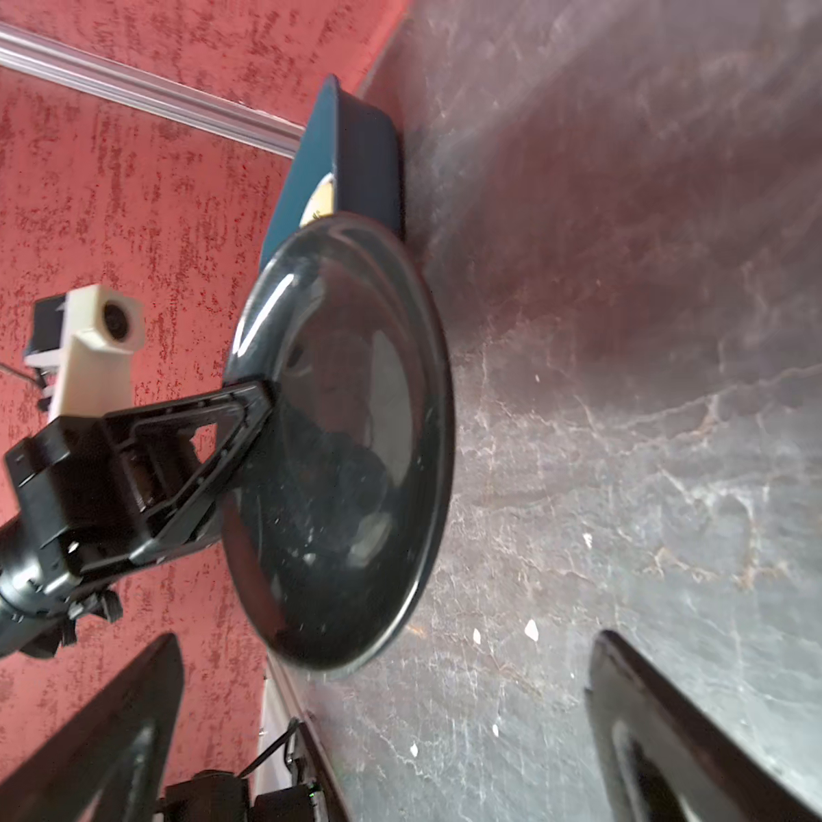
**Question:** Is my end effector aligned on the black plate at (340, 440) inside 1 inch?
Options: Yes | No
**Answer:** Yes

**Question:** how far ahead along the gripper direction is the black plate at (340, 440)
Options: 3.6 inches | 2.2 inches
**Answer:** 3.6 inches

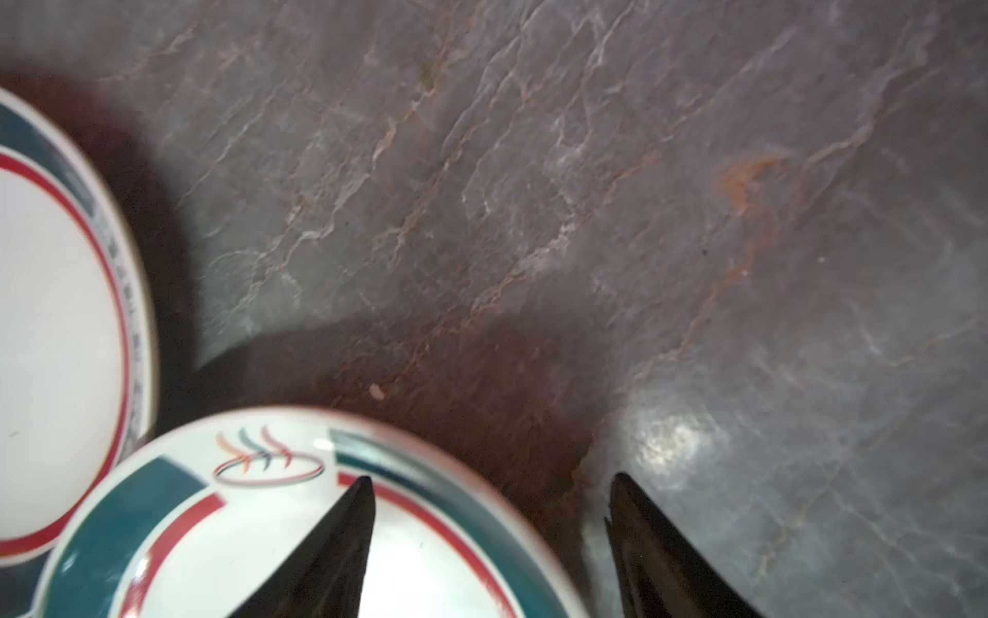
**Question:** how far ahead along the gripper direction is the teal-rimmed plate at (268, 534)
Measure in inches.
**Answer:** 0.4 inches

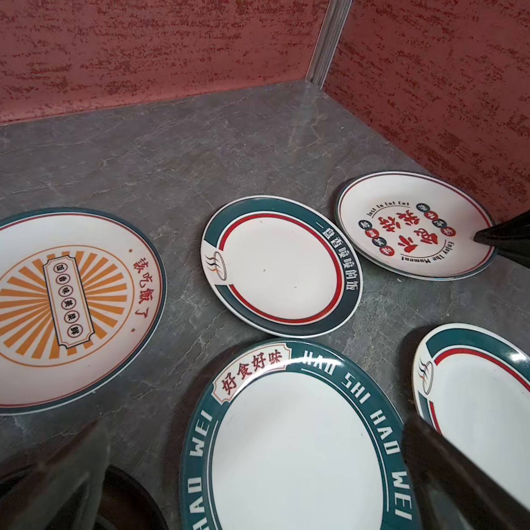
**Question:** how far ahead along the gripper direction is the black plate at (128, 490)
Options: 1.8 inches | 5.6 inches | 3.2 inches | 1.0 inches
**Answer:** 1.8 inches

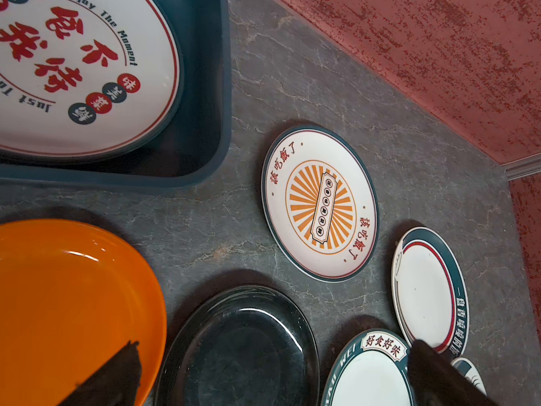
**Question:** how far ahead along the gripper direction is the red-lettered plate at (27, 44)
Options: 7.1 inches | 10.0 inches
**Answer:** 7.1 inches

